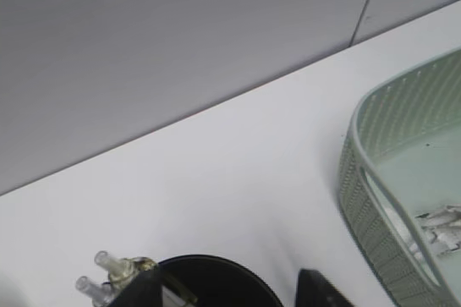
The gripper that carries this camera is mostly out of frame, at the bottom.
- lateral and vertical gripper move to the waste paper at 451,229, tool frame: Right: 6.0 inches / down: 2.2 inches.
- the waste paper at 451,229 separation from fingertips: 8.8 inches.
